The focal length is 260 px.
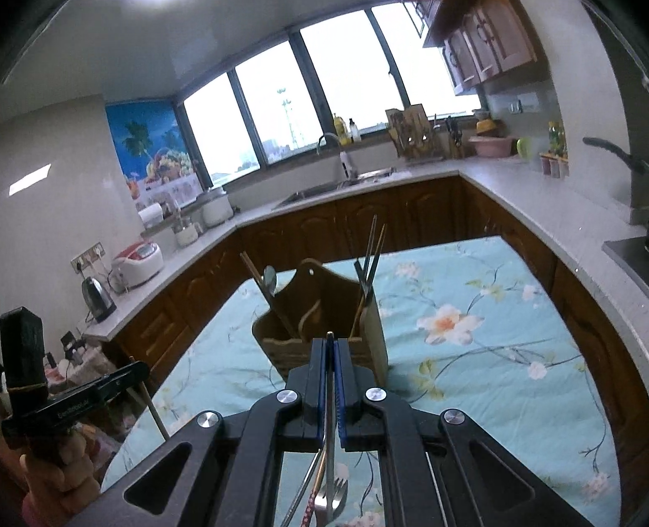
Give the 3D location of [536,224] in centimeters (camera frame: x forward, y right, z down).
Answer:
(42.3, 47.4, -9.7)

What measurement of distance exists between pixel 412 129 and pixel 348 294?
4.857ft

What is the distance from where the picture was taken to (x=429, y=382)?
0.933 feet

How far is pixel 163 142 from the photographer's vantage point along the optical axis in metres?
1.703

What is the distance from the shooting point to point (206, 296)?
127.9 cm

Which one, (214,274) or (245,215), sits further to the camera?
(245,215)

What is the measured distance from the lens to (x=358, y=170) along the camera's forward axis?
169.3 cm

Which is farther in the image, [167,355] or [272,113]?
[272,113]

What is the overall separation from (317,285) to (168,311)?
1047mm

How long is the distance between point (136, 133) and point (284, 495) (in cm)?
230.0

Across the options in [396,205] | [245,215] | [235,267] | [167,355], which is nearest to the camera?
[167,355]

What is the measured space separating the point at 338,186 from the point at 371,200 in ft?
1.010

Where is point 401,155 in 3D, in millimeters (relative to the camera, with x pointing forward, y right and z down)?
(1447, 477, -675)

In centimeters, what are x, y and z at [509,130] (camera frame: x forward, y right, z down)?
(115.7, 117.9, -88.2)

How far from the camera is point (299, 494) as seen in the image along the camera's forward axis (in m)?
0.194

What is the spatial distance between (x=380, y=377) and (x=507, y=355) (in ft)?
0.596

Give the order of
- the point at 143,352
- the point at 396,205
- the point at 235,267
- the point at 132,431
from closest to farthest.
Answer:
the point at 132,431
the point at 143,352
the point at 396,205
the point at 235,267

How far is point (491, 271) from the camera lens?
0.431 meters

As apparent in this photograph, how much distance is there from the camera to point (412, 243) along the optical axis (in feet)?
4.355

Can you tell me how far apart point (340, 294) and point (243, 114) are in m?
2.066

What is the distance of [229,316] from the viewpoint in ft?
1.897

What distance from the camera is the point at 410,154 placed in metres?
1.425
